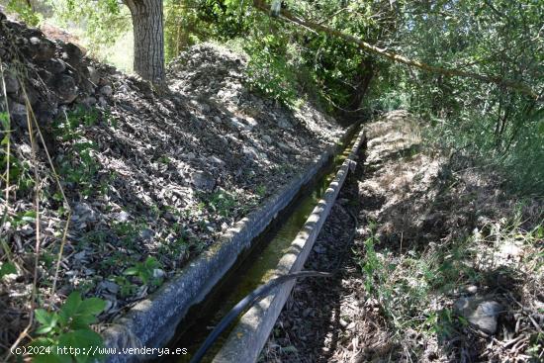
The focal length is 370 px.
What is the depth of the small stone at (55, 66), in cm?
318.8
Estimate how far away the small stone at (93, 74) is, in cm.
377.1
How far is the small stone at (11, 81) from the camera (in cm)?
259.0
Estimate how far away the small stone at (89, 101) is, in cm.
347.3
